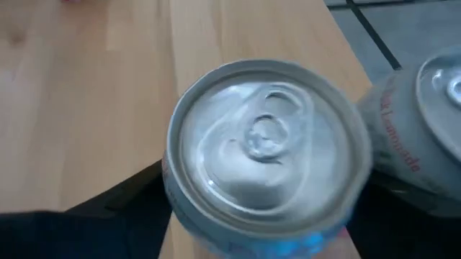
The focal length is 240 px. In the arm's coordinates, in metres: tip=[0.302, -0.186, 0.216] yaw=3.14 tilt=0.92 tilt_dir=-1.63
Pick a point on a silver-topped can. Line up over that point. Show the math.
Silver-topped can: pixel (267, 144)
Going straight down, the gripper lands at: (253, 170)
Gap right in the image ≈ -0.001 m
Gap up in the image ≈ -0.004 m
Image right, in the arm's axes = (cos(yaw), sin(yaw)) = (cos(3.14), sin(3.14)) = (-1.000, 0.002)
Image up, in the arm's axes = (-sin(yaw), cos(yaw)) = (-0.002, -1.000)
Move = gap right × image right + gap up × image up = -0.001 × (-1.000, 0.002) + (-0.004) × (-0.002, -1.000) = (0.001, 0.004) m
Goal = tip + move = (0.302, -0.186) + (0.001, 0.004) = (0.303, -0.182) m
Distance to move = √(0.001² + 0.004²) = 0.004 m
Lined up before the move (within 0.02 m)? 0.004 < 0.02, so yes
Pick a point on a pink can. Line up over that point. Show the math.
Pink can: pixel (424, 108)
Going straight down, the gripper lands at: (253, 170)
Gap right in the image ≈ 0.057 m
Gap up in the image ≈ 0.010 m
Image right, in the arm's axes = (cos(yaw), sin(yaw)) = (cos(3.14), sin(3.14)) = (-1.000, 0.002)
Image up, in the arm's axes = (-sin(yaw), cos(yaw)) = (-0.002, -1.000)
Move = gap right × image right + gap up × image up = 0.057 × (-1.000, 0.002) + 0.010 × (-0.002, -1.000) = (-0.057, -0.010) m
Goal = tip + move = (0.302, -0.186) + (-0.057, -0.010) = (0.245, -0.196) m
Distance to move = √((-0.057)² + (-0.010)²) = 0.058 m
Lined up before the move (within 0.02 m)? 0.058 ≥ 0.02, so no
